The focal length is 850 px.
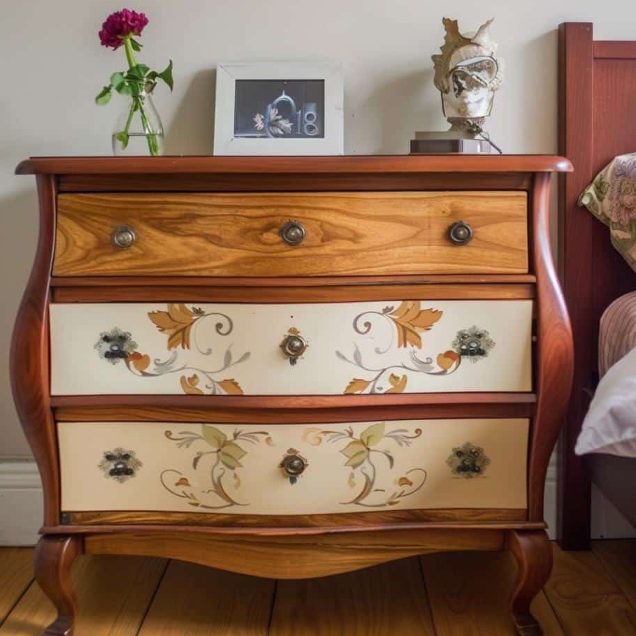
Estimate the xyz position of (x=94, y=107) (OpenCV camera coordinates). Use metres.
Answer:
(-0.46, -0.43, 1.76)

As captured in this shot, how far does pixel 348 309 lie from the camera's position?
1326 millimetres

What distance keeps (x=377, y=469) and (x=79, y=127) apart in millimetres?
953

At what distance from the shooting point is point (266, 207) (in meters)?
1.31

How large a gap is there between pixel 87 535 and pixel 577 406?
39.7 inches

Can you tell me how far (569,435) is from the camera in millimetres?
1795

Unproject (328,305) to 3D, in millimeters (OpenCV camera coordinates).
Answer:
(16, -19, 1324)

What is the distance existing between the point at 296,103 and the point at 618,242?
0.69 m

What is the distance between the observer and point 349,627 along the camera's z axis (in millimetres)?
1496

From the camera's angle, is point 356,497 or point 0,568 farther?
point 0,568

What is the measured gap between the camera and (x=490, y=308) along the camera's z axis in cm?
134

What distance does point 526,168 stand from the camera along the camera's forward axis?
51.1 inches

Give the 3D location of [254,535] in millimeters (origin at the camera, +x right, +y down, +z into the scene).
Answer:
(-103, 348, 1366)

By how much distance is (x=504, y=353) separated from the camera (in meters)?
1.35

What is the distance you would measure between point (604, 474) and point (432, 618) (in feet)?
1.39

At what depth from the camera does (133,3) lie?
175cm

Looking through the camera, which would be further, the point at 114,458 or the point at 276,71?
the point at 276,71

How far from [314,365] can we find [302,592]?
1.77 ft

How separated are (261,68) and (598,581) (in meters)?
1.21

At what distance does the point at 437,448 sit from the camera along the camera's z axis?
137cm

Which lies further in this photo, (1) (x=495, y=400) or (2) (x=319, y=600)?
(2) (x=319, y=600)
